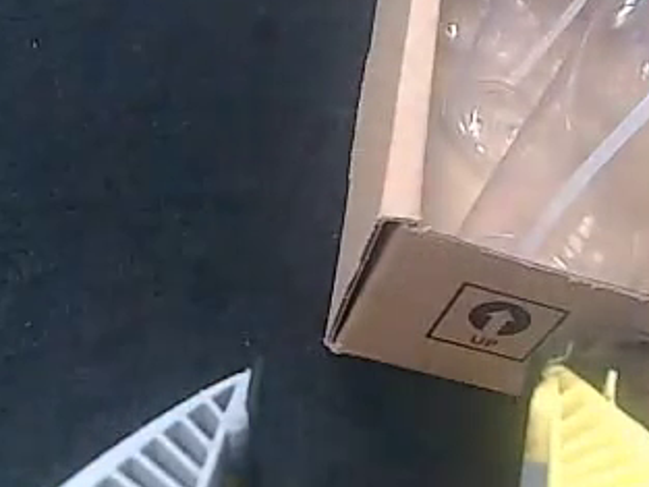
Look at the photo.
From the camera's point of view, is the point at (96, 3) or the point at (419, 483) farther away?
point at (96, 3)
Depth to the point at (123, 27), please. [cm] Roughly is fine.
25
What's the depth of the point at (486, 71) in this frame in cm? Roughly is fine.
27
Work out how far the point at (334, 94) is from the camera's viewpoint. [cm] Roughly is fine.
25
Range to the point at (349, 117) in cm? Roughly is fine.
25
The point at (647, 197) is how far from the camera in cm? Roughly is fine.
19
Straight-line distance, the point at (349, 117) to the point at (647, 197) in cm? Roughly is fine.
9
